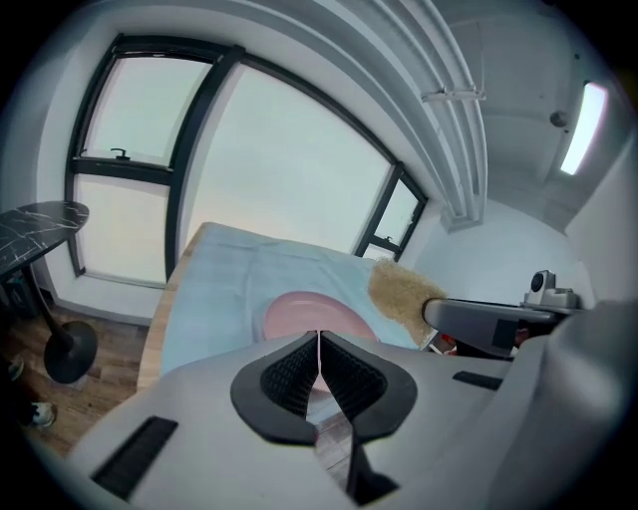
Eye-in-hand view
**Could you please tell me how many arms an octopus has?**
An octopus has eight arms.

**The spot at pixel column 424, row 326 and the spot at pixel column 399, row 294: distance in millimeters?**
38mm

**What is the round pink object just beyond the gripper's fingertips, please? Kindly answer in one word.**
Plate

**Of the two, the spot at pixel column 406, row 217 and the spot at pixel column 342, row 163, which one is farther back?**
The spot at pixel column 406, row 217

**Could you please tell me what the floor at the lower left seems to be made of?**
The floor seems to be made of wood or wood-look planks.

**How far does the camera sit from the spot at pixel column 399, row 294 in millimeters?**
133mm

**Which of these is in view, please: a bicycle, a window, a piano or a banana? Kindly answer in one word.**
Window

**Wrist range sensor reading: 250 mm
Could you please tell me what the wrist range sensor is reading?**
The wrist range sensor is reading 250 mm.

